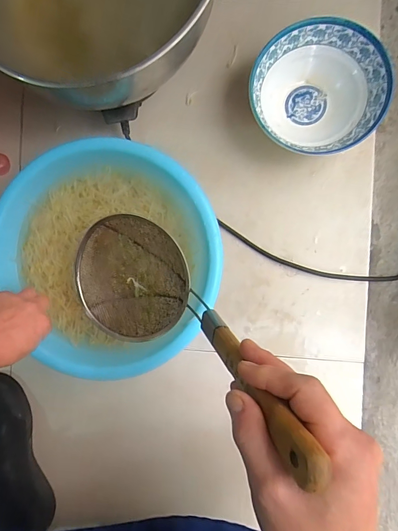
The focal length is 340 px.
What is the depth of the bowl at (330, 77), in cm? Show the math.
Endpoints: (248, 86), (394, 86)
Real span ≈ 22.8 cm
Apparent span = 394 - 248 = 146 px
Depth = focal length · real span / apparent span = 340 · 22.8 / 146 = 53.1 cm
